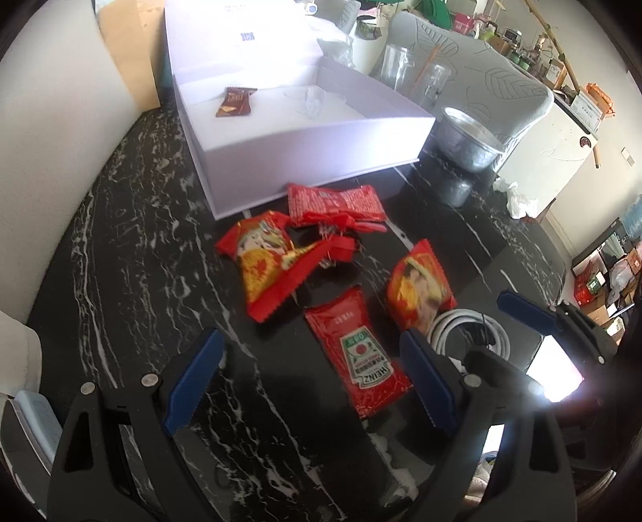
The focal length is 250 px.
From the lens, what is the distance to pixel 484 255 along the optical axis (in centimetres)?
19.1

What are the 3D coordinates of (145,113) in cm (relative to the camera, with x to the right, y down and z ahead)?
(-24.5, -21.4, 25.3)

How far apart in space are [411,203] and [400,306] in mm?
117

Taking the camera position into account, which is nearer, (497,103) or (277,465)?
(277,465)

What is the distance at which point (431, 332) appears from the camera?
0.135 m

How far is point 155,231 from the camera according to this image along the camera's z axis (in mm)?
158

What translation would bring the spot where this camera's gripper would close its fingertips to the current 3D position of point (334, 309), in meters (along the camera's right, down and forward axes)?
(0.013, -0.006, 0.008)

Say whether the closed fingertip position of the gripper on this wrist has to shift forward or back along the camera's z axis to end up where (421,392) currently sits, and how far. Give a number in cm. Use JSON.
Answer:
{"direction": "back", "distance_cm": 4.8}

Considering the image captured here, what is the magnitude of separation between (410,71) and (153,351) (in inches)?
16.27

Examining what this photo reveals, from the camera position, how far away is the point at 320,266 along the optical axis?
0.529ft

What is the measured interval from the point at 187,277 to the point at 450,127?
0.305 meters

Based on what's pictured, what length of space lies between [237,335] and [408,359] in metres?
0.092

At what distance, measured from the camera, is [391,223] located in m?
0.191

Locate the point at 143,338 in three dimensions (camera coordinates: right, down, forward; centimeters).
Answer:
(-10.3, 4.9, 11.8)

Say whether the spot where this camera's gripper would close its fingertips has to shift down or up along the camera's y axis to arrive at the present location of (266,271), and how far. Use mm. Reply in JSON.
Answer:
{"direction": "up", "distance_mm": 29}

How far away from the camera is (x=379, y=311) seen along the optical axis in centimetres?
15.0

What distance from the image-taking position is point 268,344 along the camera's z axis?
13.1 cm

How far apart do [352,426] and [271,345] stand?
2.58 inches

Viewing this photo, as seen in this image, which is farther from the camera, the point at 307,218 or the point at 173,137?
the point at 173,137

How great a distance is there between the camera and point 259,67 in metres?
0.261

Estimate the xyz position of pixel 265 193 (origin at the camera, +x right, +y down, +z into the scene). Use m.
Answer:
(-0.035, -0.048, 0.176)

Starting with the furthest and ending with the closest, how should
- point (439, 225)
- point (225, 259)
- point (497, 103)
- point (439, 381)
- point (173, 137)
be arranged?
point (497, 103) → point (173, 137) → point (439, 225) → point (225, 259) → point (439, 381)

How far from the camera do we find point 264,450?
0.099 metres

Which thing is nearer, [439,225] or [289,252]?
[289,252]

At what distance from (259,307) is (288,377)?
0.044m

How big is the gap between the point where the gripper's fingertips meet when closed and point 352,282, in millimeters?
43

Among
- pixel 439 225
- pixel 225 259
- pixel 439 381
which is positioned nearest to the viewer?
pixel 439 381
